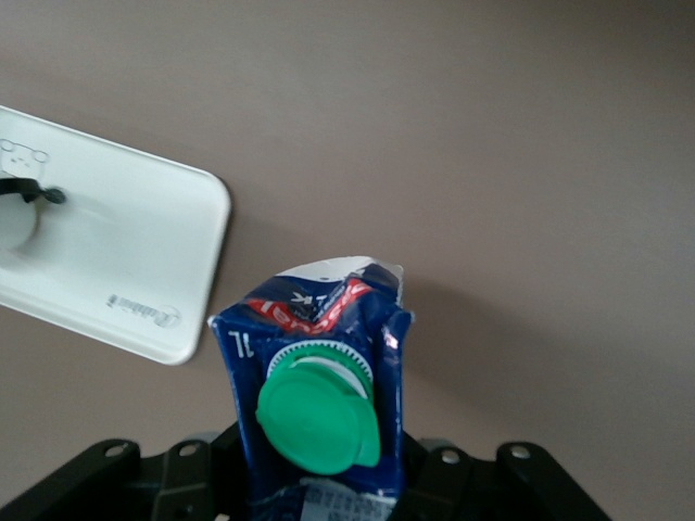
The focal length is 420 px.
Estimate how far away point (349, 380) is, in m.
0.097
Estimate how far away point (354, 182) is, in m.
0.420
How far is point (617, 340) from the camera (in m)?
0.413
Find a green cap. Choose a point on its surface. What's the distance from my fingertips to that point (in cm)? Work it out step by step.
Where the fingertips would meet: pixel (322, 415), depth: about 16.4 cm
Green cap: pixel (317, 417), depth: about 9.9 cm
Ahead = object depth - fingertip depth = 9.9 - 16.4 = -6.5 cm
Right of the fingertips: about 0.3 cm
Down from the fingertips: about -2.3 cm
Total distance = sqrt(ahead^2 + right^2 + down^2) = sqrt((-6.5)^2 + 0.3^2 + (-2.3)^2) = 6.9 cm
